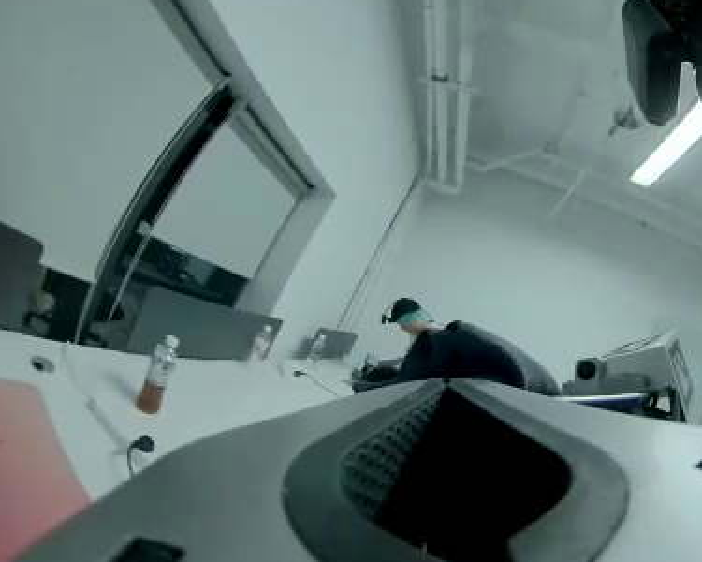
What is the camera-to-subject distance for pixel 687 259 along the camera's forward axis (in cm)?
153.4

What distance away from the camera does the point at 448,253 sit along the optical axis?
7.979 ft

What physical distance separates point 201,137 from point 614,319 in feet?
10.37

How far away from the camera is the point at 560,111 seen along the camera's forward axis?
1.45 metres

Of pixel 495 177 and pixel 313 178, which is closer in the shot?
pixel 313 178

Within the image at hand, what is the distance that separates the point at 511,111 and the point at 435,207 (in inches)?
43.82

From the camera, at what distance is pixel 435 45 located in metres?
1.19

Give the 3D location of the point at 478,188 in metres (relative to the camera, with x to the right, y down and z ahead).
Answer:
(1.185, -0.890, 2.407)

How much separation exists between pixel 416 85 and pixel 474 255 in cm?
151.4

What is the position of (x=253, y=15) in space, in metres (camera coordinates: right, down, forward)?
(-0.379, -0.813, 0.708)

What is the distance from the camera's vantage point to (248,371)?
4.594 ft

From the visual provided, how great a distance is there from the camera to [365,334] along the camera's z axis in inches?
102.47

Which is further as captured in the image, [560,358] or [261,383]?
[560,358]

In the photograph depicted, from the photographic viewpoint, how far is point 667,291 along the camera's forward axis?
1.62m

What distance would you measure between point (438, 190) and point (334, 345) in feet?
5.41

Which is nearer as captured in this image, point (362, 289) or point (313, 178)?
point (313, 178)

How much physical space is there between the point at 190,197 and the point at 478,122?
2.20 metres

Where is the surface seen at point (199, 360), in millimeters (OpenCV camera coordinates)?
(-660, 343, 1232)

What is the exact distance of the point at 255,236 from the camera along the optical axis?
1.54 m

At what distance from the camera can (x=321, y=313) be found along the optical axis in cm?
210.2

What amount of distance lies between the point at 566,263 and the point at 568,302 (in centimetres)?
37.0
